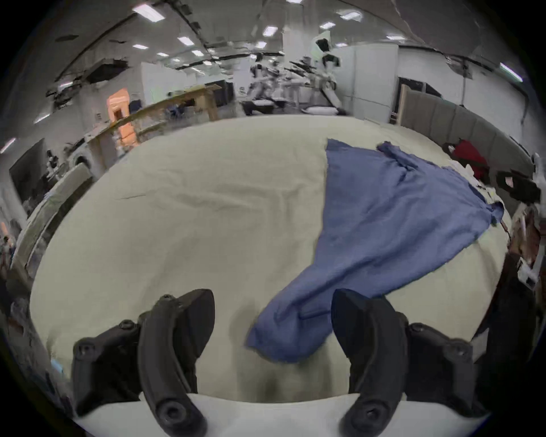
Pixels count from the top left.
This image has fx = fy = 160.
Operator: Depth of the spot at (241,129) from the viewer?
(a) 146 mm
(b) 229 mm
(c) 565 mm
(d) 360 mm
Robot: (c)
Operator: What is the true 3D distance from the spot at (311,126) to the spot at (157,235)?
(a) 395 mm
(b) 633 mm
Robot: (b)
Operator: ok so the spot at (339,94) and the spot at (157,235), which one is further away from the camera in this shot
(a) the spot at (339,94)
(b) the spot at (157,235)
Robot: (a)
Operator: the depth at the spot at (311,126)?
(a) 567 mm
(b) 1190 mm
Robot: (a)
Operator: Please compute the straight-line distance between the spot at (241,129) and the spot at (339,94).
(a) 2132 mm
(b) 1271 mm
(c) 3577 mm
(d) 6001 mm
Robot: (c)
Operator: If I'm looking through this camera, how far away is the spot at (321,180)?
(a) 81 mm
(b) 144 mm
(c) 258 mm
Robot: (c)
